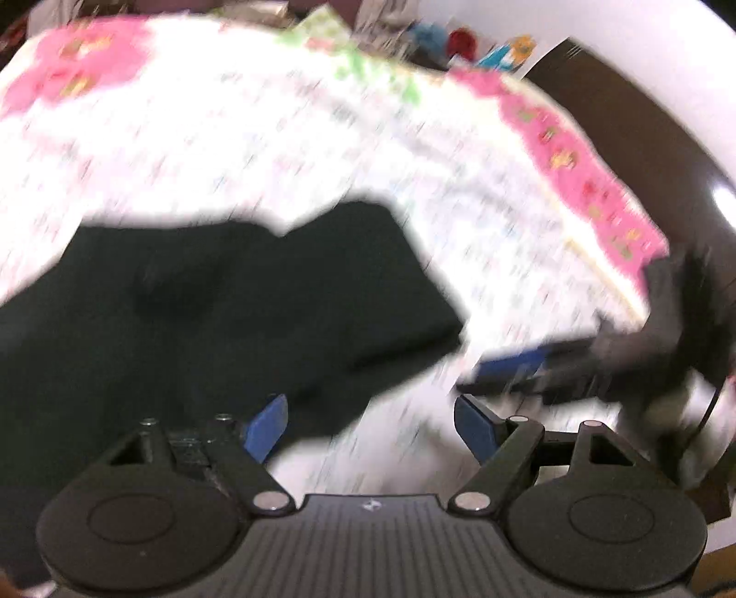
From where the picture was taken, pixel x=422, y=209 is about 45.5 cm away.
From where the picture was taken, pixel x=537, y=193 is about 71.0 cm away.
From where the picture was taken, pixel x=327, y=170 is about 40.7 cm away.
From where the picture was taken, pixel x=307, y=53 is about 54.7 cm away.
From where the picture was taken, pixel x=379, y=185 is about 44.3 cm away.
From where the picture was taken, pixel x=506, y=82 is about 105.8 cm away.
